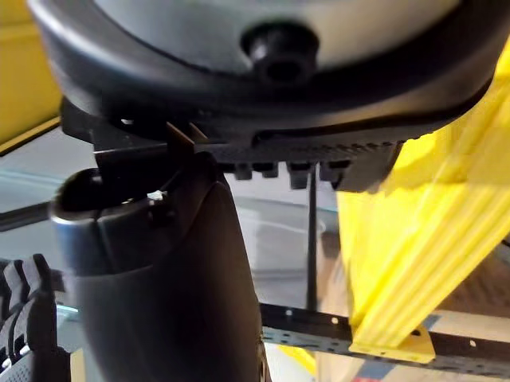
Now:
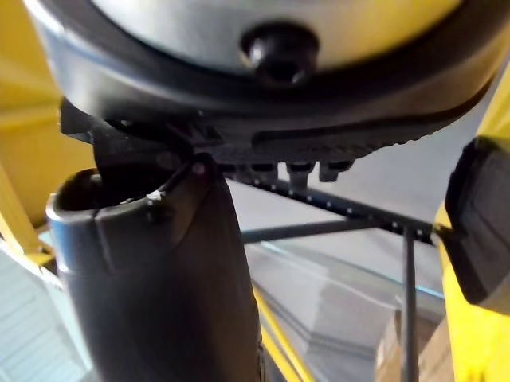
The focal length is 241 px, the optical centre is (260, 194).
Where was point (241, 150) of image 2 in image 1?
on the gripper
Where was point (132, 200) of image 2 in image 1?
on the gripper
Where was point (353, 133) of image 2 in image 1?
on the gripper
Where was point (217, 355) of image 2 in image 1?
on the gripper
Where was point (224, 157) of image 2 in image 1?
on the gripper
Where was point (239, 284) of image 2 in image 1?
on the gripper
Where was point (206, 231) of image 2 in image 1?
on the gripper
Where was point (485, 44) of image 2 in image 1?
on the gripper
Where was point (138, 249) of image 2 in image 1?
on the gripper
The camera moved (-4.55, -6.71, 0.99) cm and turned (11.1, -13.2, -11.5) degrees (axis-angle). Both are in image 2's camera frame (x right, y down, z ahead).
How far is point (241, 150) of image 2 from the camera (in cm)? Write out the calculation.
In image 1: it moves with the camera, so can't triangulate
Depth by eye ≈ 7.6 cm
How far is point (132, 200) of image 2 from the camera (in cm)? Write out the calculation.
In image 1: it moves with the camera, so can't triangulate
Depth by eye ≈ 5.0 cm
